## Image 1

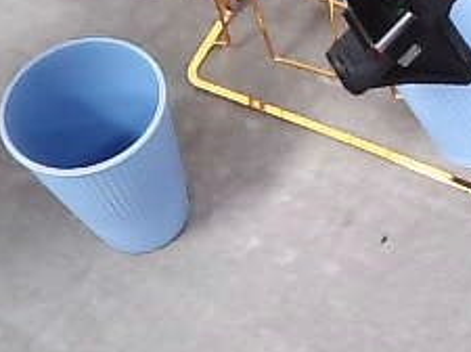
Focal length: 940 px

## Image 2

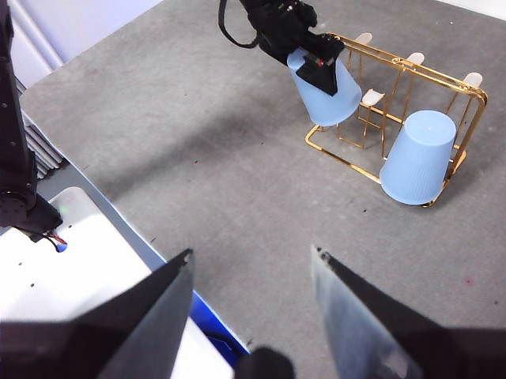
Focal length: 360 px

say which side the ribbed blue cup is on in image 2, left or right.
Right

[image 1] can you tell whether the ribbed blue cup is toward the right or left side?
Left

